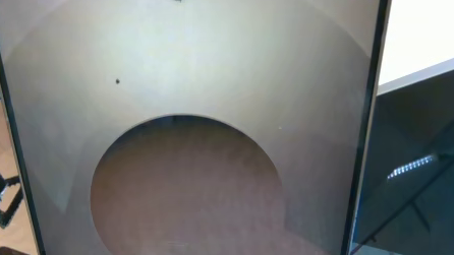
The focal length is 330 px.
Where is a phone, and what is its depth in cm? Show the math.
Location: (187, 96)
Edge pixels: (20, 173), (359, 173)
Apparent size = 359 - 20 = 339 px
Actual size ≈ 7.9 cm
Distance = focal length × actual size / apparent size = 330 × 7.9 / 339 = 7.7 cm
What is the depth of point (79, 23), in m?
0.068
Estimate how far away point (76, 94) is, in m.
0.073
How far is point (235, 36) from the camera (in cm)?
6.8
